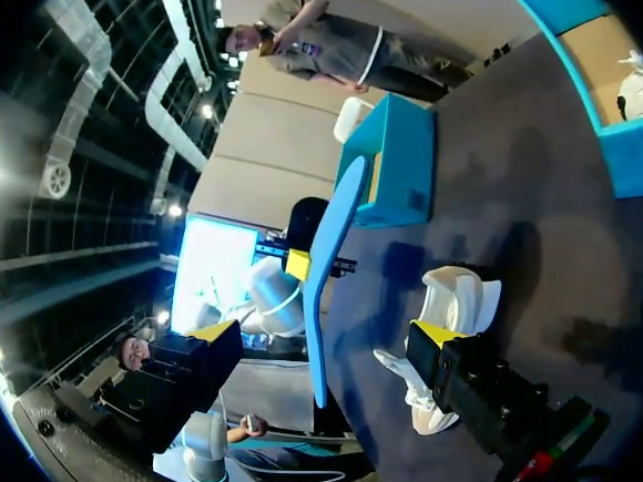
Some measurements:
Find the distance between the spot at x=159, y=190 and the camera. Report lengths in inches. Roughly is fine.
183 in
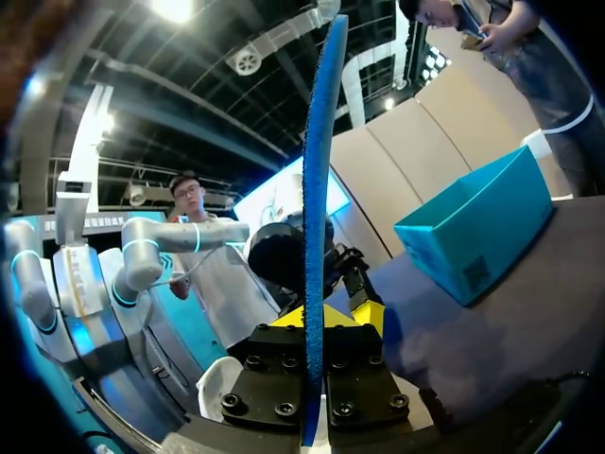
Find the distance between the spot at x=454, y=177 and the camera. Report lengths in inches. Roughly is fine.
72 in
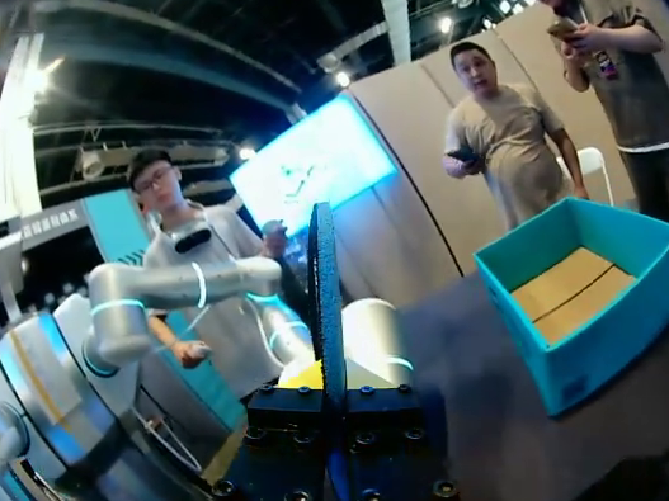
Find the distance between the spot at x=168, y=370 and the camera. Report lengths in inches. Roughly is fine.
75 in
